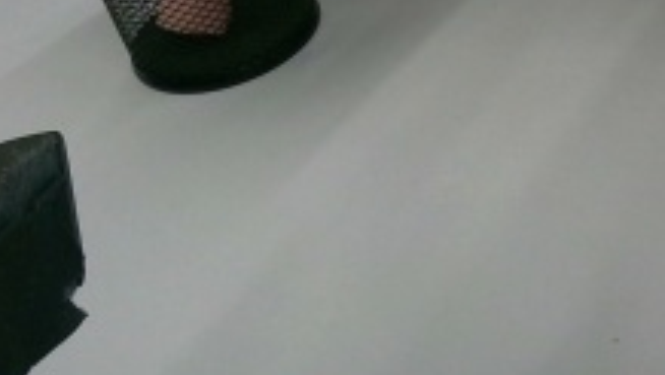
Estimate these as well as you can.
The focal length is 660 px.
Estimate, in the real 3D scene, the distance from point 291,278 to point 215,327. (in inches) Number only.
1.0
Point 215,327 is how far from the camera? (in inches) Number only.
6.9
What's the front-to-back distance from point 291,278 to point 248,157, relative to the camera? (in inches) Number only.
1.7
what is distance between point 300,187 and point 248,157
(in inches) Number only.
1.1
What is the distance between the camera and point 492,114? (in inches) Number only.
8.5
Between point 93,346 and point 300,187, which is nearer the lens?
point 93,346
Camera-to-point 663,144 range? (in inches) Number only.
7.5
